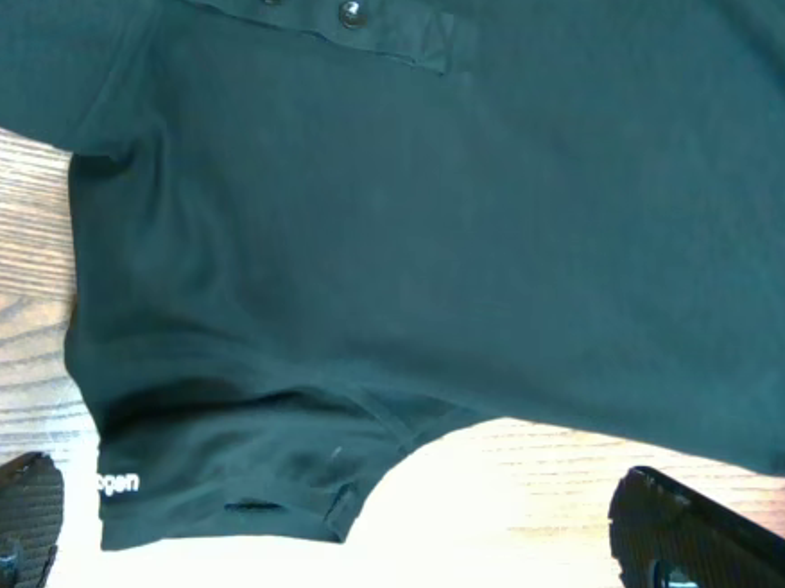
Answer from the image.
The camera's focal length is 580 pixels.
Question: Would the gripper still be short of the small white logo seen at column 113, row 483 after advancing 70 mm in the direction it points?
Answer: Yes.

Question: How far is the small white logo seen at column 113, row 483 displaced sideways from the gripper fingers? No need to be exact.
Answer: Left by 105 mm.

